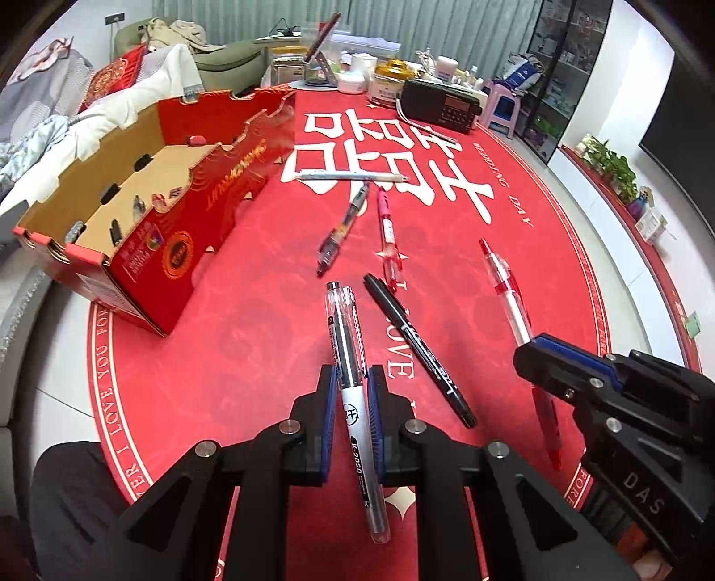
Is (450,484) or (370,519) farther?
(370,519)

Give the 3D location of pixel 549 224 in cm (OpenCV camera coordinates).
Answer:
(30.4, -12.3, 32.5)

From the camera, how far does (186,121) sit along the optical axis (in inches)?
11.31

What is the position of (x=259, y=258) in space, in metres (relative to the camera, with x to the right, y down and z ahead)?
(-0.077, -0.039, 0.221)

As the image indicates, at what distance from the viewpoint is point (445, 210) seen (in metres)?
0.290

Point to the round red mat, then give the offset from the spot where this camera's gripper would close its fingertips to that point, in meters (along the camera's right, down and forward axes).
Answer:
(250,322), offset (-0.073, -0.022, 0.060)

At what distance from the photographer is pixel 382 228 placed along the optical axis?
247 millimetres

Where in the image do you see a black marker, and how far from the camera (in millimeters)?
[418,349], 187 millimeters

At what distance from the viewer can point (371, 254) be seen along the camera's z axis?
0.778 feet

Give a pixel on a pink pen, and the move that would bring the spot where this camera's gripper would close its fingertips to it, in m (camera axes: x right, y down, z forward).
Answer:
(388, 236), offset (0.034, -0.095, 0.107)

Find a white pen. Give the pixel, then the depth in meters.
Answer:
(353, 176), 0.292 meters

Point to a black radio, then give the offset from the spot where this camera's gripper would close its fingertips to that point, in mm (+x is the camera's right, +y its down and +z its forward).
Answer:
(440,105), offset (177, -425, 282)

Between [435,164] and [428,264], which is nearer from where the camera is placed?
[428,264]

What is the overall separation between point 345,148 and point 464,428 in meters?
0.364

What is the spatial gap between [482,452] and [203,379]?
0.558 ft

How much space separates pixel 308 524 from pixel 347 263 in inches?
7.77

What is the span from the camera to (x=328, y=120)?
39.7 centimetres

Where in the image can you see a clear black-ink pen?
(353,393)

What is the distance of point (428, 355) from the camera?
0.184 metres

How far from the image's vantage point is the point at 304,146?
334 millimetres

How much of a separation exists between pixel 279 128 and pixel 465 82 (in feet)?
1.472

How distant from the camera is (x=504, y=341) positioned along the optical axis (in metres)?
0.207

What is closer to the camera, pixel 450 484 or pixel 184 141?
pixel 450 484
